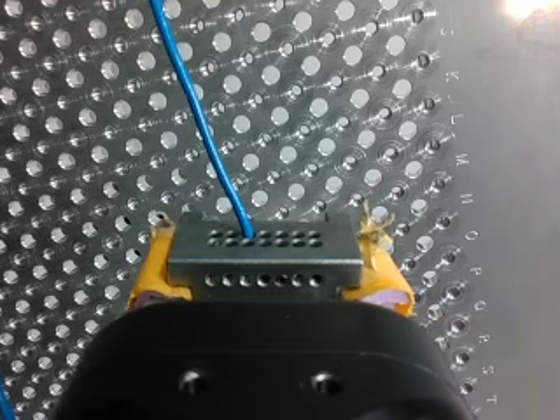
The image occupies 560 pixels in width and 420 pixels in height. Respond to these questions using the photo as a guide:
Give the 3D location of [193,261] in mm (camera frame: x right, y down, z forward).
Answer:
(-19, 11, 116)

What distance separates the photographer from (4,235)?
0.998ft

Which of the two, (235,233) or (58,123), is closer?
(235,233)

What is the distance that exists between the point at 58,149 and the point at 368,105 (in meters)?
0.17

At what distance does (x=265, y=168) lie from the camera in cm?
27.4

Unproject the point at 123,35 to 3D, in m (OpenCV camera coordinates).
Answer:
(-0.078, -0.087, 0.262)

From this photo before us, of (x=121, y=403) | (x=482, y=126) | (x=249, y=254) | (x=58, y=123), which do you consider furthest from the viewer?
(x=58, y=123)

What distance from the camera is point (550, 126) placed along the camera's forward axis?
0.25 metres

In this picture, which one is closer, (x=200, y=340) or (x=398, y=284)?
(x=200, y=340)

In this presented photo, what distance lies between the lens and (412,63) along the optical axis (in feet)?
0.82

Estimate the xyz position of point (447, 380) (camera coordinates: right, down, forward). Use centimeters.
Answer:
(2.5, 2.5, 7.9)

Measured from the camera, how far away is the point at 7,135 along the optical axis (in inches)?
11.20

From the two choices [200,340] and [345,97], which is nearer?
[200,340]

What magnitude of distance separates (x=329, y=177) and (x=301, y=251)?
0.16 m

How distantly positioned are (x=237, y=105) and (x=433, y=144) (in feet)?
0.33

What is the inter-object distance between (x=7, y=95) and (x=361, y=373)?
0.27 meters

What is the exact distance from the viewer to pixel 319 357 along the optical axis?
3.03 inches

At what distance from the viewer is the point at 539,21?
0.24m

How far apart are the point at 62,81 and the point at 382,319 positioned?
242 mm

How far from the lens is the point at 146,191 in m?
0.28

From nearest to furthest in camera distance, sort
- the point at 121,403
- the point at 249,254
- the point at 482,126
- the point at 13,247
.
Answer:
1. the point at 121,403
2. the point at 249,254
3. the point at 482,126
4. the point at 13,247

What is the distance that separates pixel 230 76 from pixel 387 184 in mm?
97

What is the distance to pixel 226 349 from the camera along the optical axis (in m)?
0.08
